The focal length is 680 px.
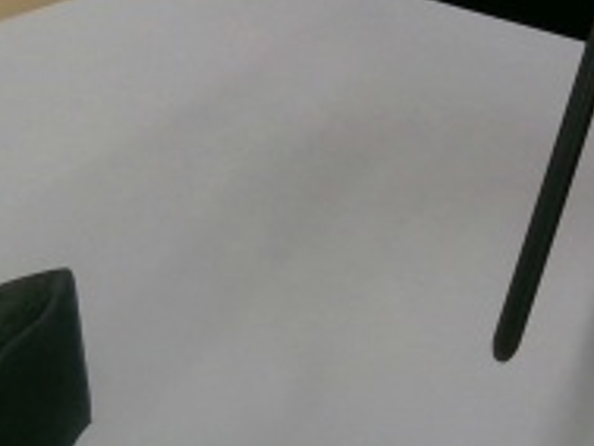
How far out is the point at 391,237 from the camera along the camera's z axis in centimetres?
30.3

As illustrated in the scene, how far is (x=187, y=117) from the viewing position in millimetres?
373

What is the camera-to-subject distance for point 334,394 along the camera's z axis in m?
0.231

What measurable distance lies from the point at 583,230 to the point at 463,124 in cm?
10.5

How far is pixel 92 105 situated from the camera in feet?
1.233

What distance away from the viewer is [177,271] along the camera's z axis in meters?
0.275

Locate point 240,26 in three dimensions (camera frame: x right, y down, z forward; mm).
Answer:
(-38, -136, 480)

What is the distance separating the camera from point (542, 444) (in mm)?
220

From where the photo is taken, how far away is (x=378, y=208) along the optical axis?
1.051 feet

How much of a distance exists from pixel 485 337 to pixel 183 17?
33.0cm

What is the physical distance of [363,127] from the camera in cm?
38.1

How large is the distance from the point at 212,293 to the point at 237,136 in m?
0.119

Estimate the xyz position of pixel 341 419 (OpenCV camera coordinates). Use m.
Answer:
(0.015, 0.065, 0.223)

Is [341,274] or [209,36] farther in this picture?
[209,36]

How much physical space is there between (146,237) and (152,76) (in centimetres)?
15.2

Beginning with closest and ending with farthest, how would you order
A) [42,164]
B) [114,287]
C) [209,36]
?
[114,287] < [42,164] < [209,36]

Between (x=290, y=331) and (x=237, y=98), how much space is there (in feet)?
0.599

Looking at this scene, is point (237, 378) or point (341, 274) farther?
point (341, 274)

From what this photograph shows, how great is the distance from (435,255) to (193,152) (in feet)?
0.435

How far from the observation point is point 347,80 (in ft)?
1.401

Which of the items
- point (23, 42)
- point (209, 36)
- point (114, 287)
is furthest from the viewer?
point (209, 36)

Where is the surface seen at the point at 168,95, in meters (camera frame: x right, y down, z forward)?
(-0.072, -0.071, 0.392)

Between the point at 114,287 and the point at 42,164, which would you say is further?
the point at 42,164
